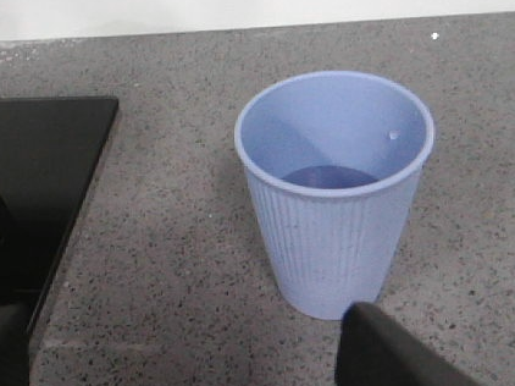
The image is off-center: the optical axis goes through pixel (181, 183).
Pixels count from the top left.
- Tell me the x, y and z of the pale blue ribbed cup as seen from the camera, in inches, with x forward, y right, z down.
= (11.6, 3.2, -0.9)
